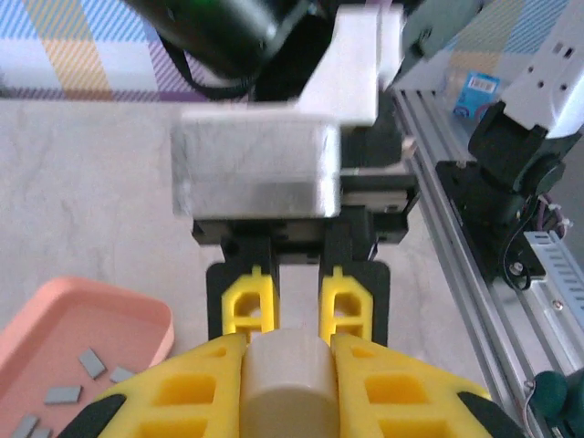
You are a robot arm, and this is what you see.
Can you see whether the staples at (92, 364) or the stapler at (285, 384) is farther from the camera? the staples
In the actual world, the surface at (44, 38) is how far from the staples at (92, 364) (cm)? approx. 56.5 cm
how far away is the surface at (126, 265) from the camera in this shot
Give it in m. approx. 0.393 m
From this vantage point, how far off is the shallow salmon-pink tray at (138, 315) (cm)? approx. 34.6 cm
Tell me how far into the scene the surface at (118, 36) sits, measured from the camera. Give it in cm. approx. 59.6 cm
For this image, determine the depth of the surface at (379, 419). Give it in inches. approx. 2.2 in
